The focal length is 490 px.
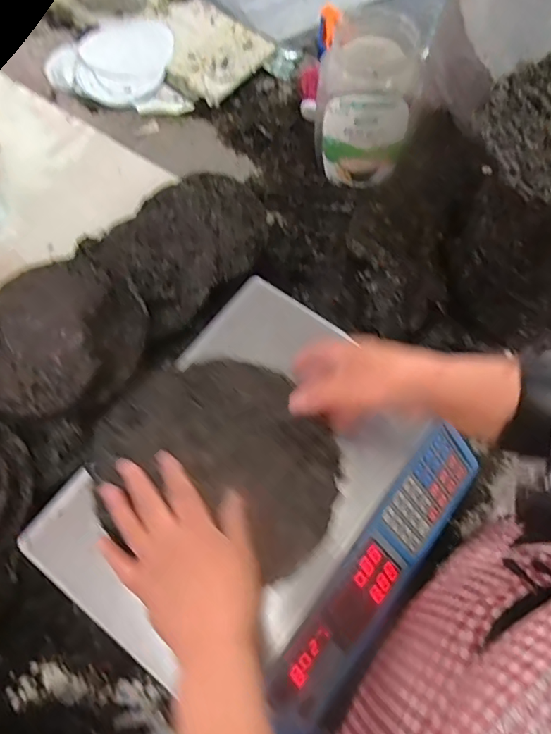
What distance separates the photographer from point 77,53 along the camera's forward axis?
863 millimetres

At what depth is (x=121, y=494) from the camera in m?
0.404

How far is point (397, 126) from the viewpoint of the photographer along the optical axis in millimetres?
681

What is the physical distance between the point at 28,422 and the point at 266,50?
0.767m

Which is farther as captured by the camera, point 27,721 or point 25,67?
point 25,67

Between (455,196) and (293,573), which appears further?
(455,196)

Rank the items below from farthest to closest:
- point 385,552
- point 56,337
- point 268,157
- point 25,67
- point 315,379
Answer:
1. point 25,67
2. point 268,157
3. point 56,337
4. point 385,552
5. point 315,379

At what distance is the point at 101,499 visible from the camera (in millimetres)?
407

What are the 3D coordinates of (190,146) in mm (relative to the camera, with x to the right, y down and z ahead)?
(-146, -379, 848)

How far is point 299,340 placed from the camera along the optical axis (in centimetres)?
48.2

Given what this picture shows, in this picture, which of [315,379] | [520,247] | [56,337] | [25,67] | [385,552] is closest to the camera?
[315,379]

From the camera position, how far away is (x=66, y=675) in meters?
0.541

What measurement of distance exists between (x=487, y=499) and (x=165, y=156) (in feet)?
2.405

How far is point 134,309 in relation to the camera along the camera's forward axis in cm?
60.9

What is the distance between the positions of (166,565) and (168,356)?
332 mm

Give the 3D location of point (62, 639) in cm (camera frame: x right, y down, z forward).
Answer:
(-23.5, 30.0, 54.2)

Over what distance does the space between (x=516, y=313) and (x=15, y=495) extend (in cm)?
63.1

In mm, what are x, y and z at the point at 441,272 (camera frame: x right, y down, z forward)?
(225, -129, 669)

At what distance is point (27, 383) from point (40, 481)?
0.115 metres

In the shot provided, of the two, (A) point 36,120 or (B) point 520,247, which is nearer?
(B) point 520,247

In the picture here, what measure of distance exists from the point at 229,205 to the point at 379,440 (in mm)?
450

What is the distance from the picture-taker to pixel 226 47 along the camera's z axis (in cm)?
88.4

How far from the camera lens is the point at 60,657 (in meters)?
0.542
